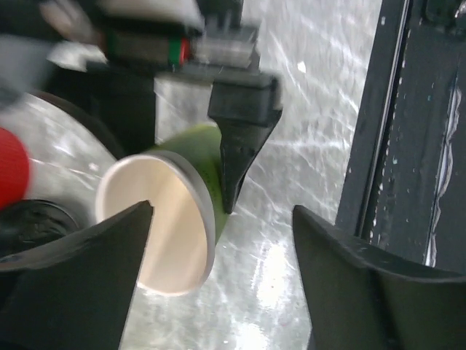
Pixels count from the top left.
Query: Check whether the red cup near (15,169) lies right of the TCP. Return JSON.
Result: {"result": false}
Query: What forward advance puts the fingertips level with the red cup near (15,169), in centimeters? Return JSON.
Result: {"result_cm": 8.9}
